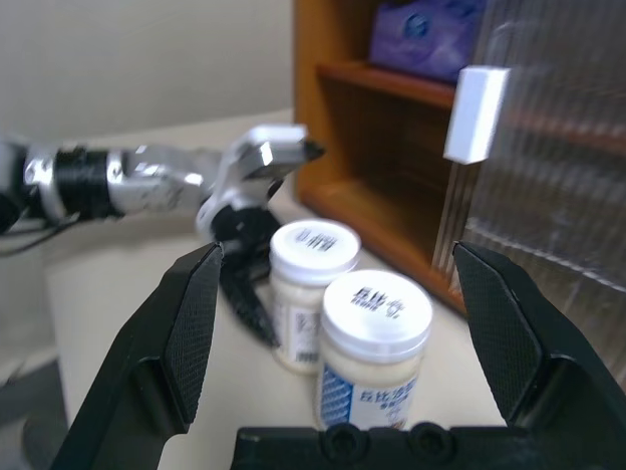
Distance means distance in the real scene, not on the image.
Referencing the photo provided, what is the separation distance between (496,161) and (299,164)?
0.423 ft

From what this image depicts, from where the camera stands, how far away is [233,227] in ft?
0.98

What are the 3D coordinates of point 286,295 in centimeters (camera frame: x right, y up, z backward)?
(-1.6, -3.7, -24.3)

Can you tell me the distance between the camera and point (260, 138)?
262mm

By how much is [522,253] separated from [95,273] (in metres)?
0.35

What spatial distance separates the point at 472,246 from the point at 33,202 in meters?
0.32

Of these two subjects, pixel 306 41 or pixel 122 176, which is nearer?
pixel 122 176

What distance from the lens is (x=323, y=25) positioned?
375 millimetres

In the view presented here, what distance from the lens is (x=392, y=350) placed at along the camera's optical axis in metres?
0.19

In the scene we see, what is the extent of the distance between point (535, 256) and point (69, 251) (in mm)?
399

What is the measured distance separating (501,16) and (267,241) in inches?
8.16

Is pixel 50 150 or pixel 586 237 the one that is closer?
pixel 586 237

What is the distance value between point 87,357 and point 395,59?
0.34 metres

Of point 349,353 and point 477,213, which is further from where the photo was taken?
point 477,213

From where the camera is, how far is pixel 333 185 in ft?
1.53

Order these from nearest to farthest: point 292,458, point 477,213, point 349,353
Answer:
point 292,458
point 349,353
point 477,213

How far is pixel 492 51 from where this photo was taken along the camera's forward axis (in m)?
0.24

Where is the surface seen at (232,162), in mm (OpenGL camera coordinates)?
(-59, 53, -287)

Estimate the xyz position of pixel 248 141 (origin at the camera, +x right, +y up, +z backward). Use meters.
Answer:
(-0.044, 0.064, -0.268)

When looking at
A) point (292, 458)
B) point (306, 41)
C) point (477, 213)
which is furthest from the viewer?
point (306, 41)

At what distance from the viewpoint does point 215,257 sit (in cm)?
10.4

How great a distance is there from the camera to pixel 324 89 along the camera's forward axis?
404mm

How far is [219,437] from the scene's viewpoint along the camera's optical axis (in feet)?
0.77
